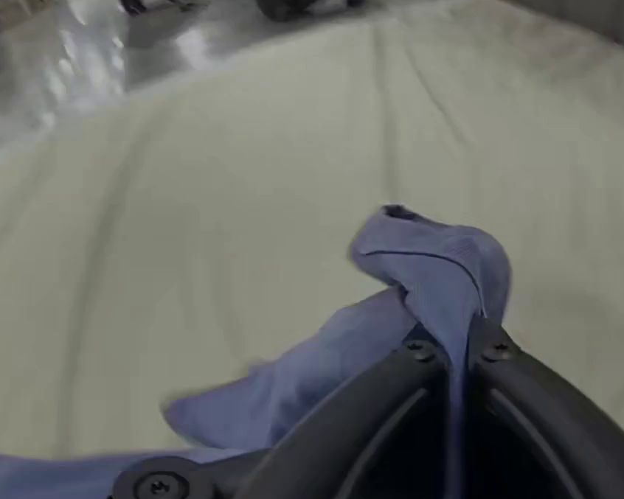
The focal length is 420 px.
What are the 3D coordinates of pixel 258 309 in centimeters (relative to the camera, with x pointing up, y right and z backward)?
(-5.8, -5.3, -41.4)

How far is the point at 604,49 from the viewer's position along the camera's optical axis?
2.022ft

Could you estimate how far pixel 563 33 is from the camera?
2.256ft

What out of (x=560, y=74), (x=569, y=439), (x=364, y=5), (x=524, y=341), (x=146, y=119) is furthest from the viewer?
(x=364, y=5)

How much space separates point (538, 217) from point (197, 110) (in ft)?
1.942

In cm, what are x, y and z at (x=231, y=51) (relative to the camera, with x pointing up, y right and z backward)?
(106.9, -51.7, -222.0)

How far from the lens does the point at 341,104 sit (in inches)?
25.33

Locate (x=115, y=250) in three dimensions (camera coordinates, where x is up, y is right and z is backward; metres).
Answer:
(-0.013, -0.251, -0.514)

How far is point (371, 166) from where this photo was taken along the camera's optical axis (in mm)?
521

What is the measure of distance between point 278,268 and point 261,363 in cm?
10.7

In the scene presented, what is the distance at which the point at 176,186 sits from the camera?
575 mm

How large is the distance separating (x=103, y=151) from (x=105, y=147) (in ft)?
0.044

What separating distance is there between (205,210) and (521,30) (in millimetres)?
739

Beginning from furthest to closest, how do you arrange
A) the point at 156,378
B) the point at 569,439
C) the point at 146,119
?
the point at 146,119 > the point at 156,378 > the point at 569,439

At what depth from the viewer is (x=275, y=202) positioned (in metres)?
0.514

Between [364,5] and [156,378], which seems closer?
[156,378]

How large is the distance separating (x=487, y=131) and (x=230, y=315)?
0.404 m

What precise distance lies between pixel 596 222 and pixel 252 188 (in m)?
0.416

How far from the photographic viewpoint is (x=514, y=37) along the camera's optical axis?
71.2 cm

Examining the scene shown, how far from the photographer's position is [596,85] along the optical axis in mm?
542

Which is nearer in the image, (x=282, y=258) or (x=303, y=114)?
(x=282, y=258)

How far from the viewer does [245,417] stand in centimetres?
32.0
